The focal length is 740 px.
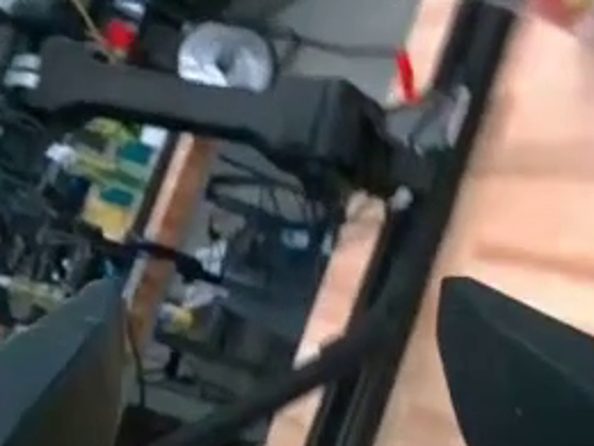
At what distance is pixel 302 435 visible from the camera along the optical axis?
706 mm

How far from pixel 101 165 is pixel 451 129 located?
1333 mm

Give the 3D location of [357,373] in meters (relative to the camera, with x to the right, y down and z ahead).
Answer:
(0.049, 0.127, 0.642)

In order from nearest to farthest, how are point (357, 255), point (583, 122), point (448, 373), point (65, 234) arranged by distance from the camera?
point (448, 373) < point (583, 122) < point (357, 255) < point (65, 234)

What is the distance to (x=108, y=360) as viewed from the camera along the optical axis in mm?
91

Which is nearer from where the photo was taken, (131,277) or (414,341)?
(414,341)

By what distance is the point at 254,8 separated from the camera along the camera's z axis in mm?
4922

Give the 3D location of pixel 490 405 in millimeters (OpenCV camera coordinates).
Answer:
(23, 22, 93)

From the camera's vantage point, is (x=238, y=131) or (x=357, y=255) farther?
(x=357, y=255)

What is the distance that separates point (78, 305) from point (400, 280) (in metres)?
0.552

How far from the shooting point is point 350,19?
3409 millimetres

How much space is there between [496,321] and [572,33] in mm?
532

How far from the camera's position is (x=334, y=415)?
2.147 feet

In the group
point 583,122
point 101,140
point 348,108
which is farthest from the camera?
point 101,140

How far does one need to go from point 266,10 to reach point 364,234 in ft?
13.748

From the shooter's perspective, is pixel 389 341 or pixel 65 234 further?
pixel 65 234

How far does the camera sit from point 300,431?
2.344 feet

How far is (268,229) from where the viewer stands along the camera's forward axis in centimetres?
252.8

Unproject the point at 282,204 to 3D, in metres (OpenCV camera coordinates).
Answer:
(-0.057, -0.063, 2.500)

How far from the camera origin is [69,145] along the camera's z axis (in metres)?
1.824

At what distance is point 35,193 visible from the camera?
5.659 feet

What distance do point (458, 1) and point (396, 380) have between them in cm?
36.2

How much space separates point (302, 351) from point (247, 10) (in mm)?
4518
